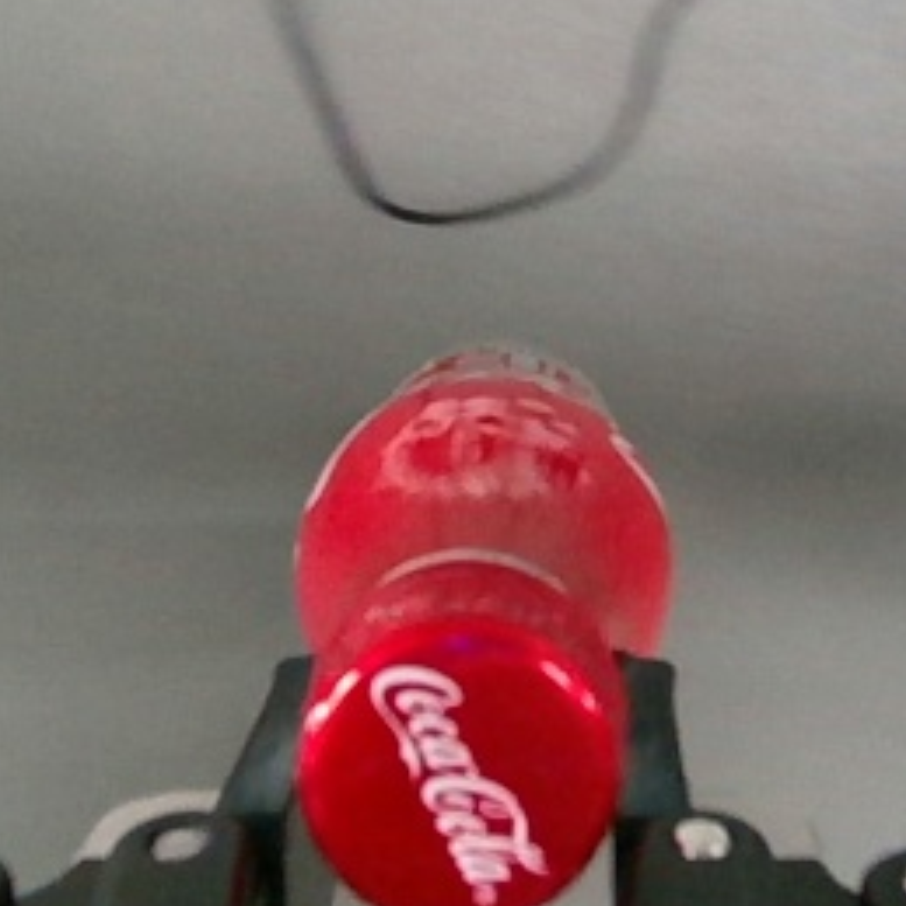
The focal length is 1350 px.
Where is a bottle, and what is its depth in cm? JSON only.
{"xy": [480, 568], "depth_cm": 11.5}
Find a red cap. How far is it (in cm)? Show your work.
Position in the image: (466, 711)
Opposite edges: (313, 703), (616, 788)
Size in the image = √((616 − 313)² + (788 − 703)²) = 315 px
Real size ≈ 2.4 cm
Distance = focal length × real size ÷ size in the image = 1350 × 2.4 ÷ 315 = 10.3 cm
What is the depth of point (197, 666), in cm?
38.2
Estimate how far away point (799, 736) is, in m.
0.381
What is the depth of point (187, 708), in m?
0.381
